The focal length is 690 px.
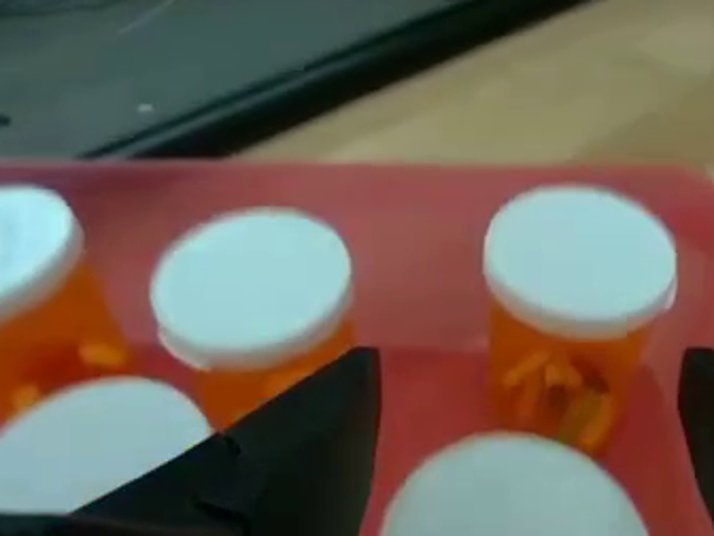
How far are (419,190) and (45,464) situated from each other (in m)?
0.11

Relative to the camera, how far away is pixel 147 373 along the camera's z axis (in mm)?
222

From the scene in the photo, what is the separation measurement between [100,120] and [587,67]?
5.610ft

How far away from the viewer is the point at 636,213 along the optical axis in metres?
0.15

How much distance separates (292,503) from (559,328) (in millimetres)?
88

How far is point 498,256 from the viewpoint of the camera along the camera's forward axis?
0.488 ft

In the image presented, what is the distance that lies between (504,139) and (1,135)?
182.0 cm

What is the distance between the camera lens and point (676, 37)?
357 mm

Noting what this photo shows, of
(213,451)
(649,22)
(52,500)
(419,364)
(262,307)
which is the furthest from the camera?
(649,22)

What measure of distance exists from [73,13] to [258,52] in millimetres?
699

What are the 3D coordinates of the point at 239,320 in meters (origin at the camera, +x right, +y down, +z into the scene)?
(-0.024, 0.011, 0.151)

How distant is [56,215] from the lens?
0.18 m

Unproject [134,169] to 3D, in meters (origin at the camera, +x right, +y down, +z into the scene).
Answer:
(-0.060, -0.027, 0.198)

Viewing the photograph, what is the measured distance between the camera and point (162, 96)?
1.90 m

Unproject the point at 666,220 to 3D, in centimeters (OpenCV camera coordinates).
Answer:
(8.4, -1.3, 17.7)

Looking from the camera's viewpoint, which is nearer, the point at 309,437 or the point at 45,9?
the point at 309,437

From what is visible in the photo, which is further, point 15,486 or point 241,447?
point 15,486

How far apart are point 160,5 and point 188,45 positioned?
0.33 meters

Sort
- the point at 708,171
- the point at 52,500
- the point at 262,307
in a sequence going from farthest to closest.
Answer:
the point at 708,171 > the point at 262,307 > the point at 52,500

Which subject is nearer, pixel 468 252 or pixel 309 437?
pixel 309 437

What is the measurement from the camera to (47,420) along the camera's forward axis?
5.19 inches

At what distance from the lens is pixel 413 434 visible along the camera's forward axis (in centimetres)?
20.0

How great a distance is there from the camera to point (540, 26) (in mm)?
377
